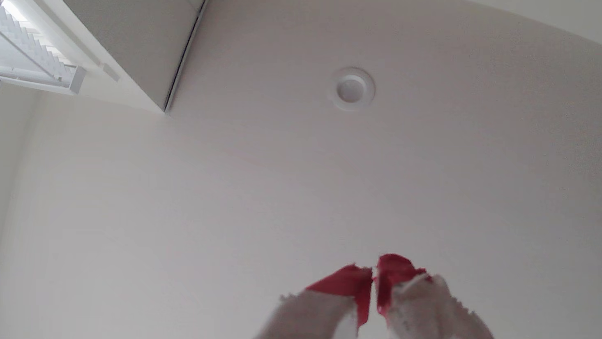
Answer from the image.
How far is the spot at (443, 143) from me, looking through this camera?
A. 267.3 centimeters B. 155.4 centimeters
B. 155.4 centimeters
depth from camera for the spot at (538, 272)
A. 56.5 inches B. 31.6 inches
A. 56.5 inches
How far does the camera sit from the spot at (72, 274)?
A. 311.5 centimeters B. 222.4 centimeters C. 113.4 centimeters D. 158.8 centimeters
D. 158.8 centimeters
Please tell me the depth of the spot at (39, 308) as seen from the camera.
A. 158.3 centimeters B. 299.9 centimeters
A. 158.3 centimeters
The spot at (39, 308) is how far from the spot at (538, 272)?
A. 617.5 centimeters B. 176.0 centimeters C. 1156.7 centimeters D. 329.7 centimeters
B. 176.0 centimeters
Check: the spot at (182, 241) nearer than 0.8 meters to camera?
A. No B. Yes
A. No
